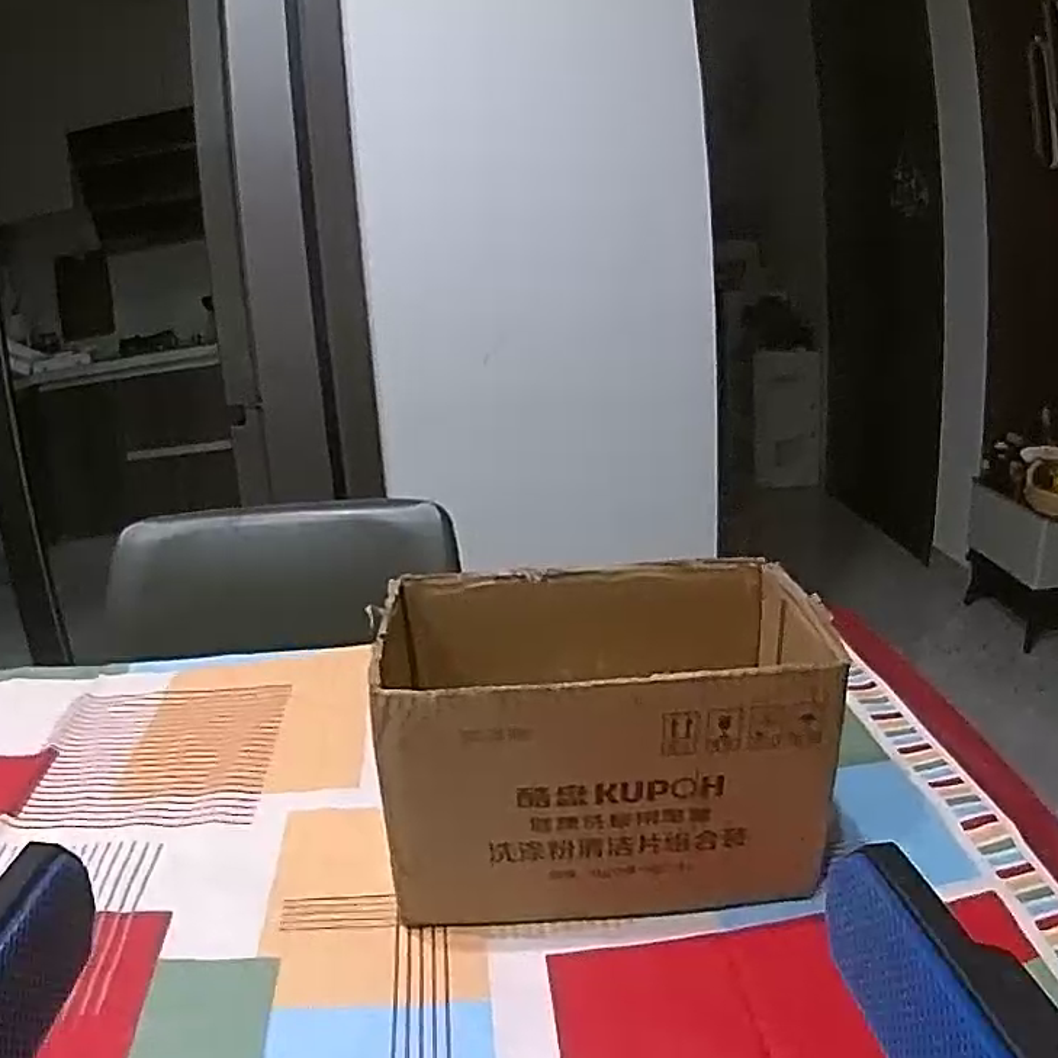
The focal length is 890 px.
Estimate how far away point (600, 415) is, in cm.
151.4
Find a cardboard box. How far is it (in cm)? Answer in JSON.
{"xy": [627, 739], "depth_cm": 41.3}
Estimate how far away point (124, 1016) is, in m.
0.411
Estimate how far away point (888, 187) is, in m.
2.630
